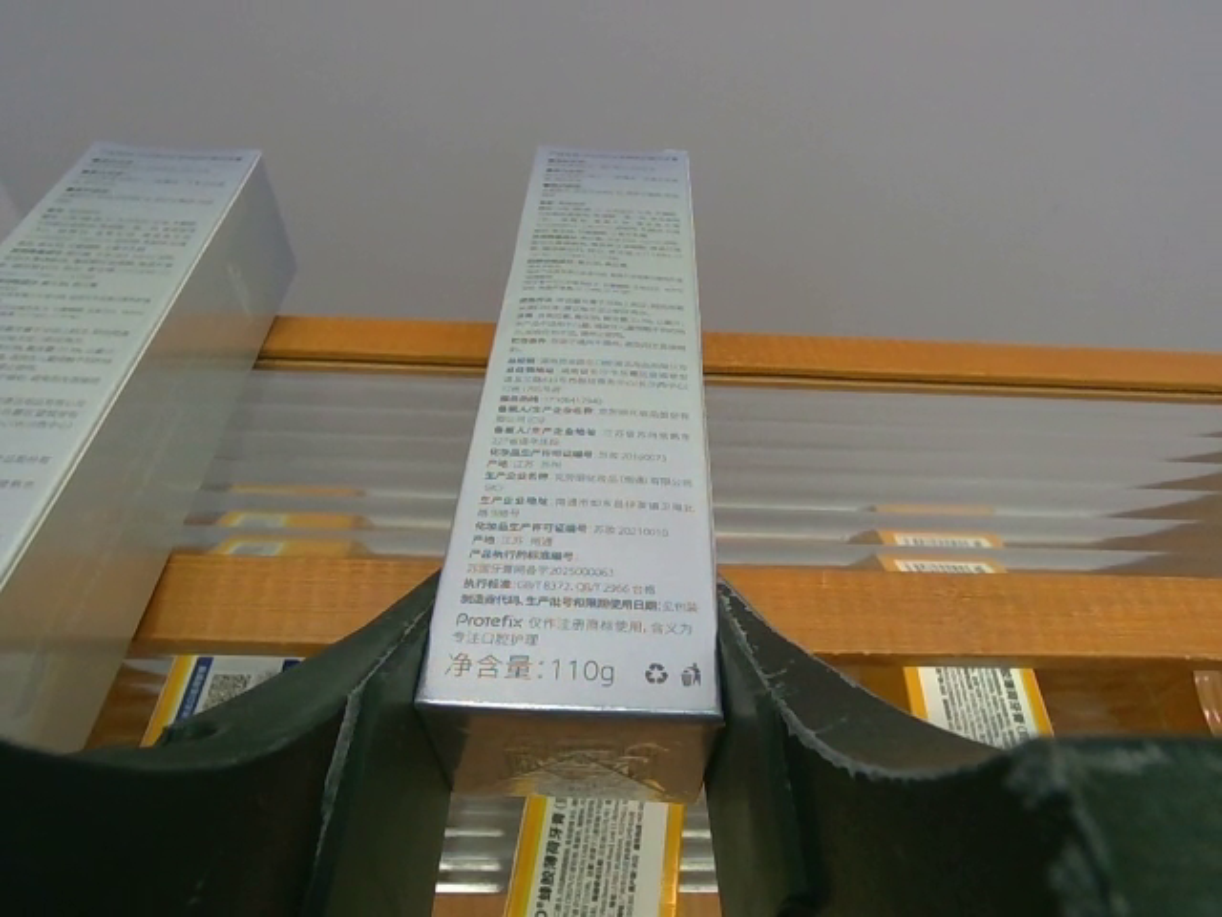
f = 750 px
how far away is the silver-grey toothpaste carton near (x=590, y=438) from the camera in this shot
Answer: 13.5 cm
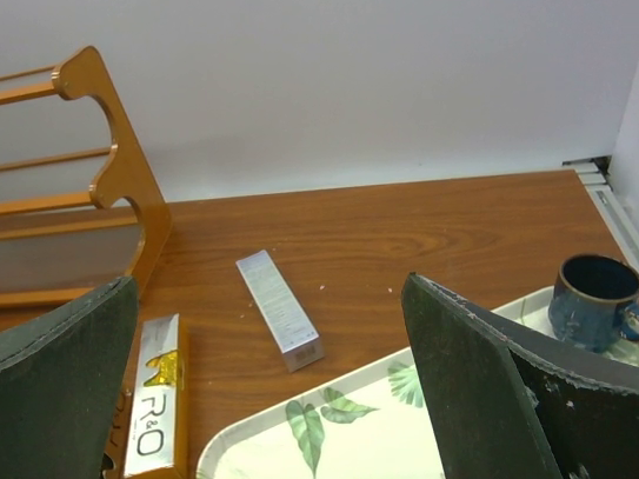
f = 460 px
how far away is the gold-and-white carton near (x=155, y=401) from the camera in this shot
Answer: 47.0 cm
